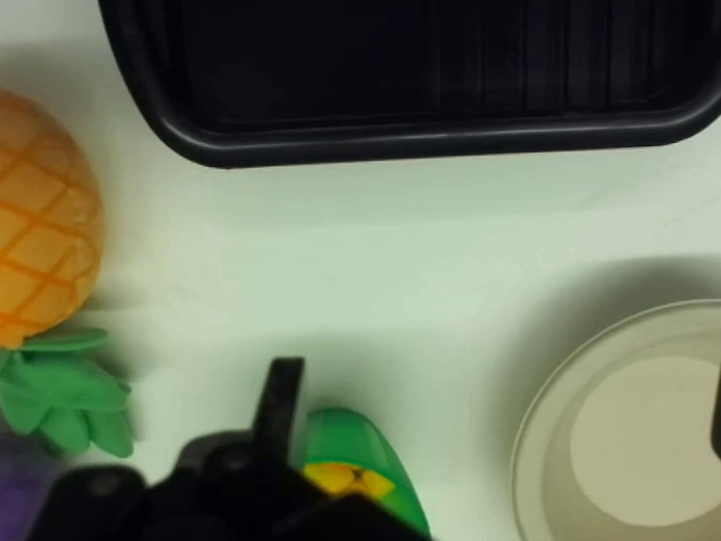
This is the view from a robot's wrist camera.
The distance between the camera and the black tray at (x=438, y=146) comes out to 0.304 m.
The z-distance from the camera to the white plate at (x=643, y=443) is 0.361 m.
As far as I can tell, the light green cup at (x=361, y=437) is 0.314 m from the camera.
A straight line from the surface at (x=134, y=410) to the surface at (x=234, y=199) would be 0.112 m long.
